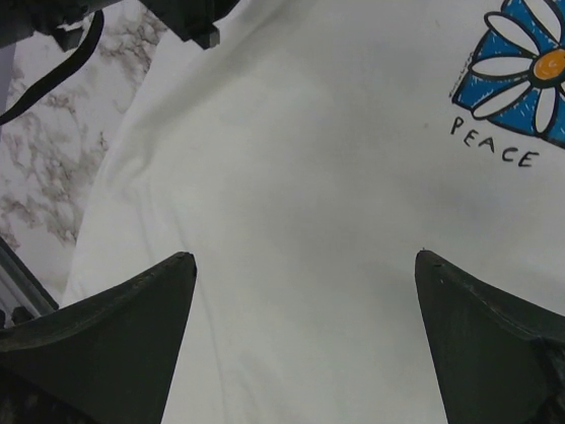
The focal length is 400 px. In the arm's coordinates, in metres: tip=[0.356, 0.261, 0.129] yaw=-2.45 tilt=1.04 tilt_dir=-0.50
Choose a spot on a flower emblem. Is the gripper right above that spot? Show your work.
Flower emblem: at (556, 60)
Spot straight below the gripper: (406, 248)
Gap right in the picture ≈ 0.083 m
Gap up in the picture ≈ 0.096 m
Picture right, in the arm's axes = (cos(yaw), sin(yaw)) = (cos(-2.45), sin(-2.45)) = (-0.770, -0.638)
Picture up, in the arm's axes = (-sin(yaw), cos(yaw)) = (0.638, -0.770)
Move = gap right * picture right + gap up * picture up = 0.083 * (-0.770, -0.638) + 0.096 * (0.638, -0.770) = (-0.003, -0.127) m
Target = tip + move = (0.356, 0.261) + (-0.003, -0.127) = (0.353, 0.134) m
Length of the move = sqrt((-0.003)^2 + (-0.127)^2) = 0.127 m
Lined up (within 0.02 m)? 0.127 >= 0.02, so no
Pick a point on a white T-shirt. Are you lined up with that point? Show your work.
White T-shirt: at (380, 113)
Spot straight below the gripper: (406, 248)
Gap right in the picture ≈ -0.013 m
Gap up in the picture ≈ 0.085 m
Picture right, in the arm's axes = (cos(yaw), sin(yaw)) = (cos(-2.45), sin(-2.45)) = (-0.770, -0.638)
Picture up, in the arm's axes = (-sin(yaw), cos(yaw)) = (0.638, -0.770)
Move = gap right * picture right + gap up * picture up = -0.013 * (-0.770, -0.638) + 0.085 * (0.638, -0.770) = (0.064, -0.057) m
Target = tip + move = (0.356, 0.261) + (0.064, -0.057) = (0.420, 0.204) m
Length of the move = sqrt(0.064^2 + (-0.057)^2) = 0.086 m
Lined up (within 0.02 m)? 0.086 >= 0.02, so no
